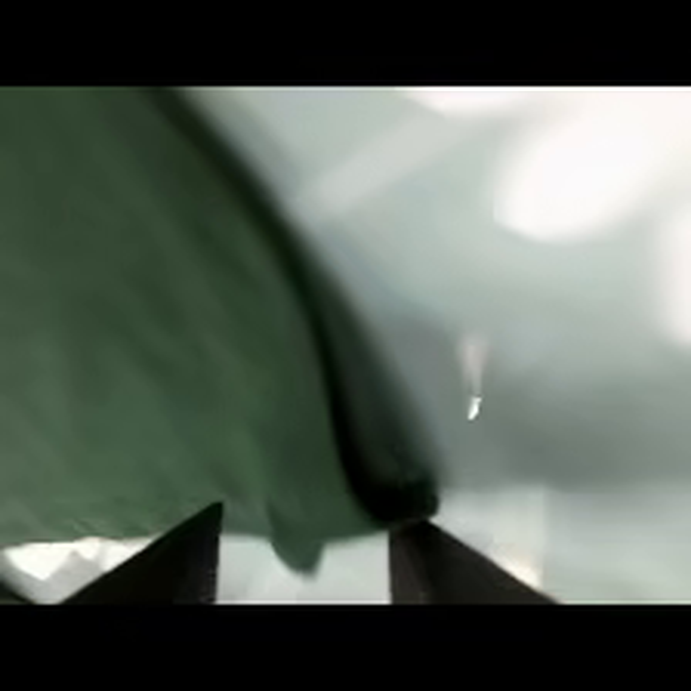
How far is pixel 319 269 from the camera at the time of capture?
14.8 cm

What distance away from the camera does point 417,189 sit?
12.7cm

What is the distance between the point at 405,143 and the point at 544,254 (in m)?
0.031

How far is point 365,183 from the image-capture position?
5.13 inches

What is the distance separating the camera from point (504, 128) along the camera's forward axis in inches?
4.38

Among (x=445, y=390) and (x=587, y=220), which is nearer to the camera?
(x=587, y=220)

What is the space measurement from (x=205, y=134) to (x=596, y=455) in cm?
10.3

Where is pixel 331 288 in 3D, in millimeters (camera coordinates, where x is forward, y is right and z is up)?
(152, 7, 20)

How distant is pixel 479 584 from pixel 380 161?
8.3 centimetres

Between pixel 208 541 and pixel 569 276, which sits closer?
pixel 569 276

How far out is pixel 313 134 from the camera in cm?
13.0

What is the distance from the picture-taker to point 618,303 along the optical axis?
12.2 centimetres

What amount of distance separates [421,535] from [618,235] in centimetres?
8.4

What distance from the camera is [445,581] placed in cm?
14.6

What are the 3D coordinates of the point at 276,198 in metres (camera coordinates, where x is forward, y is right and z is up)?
(0.143, -0.005, 0.037)

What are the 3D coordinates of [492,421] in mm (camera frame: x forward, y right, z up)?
(156, 42, -8)

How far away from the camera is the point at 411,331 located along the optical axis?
0.150 m

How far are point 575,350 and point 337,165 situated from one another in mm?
56

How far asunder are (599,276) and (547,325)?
15 millimetres

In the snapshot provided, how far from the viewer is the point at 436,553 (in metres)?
0.157
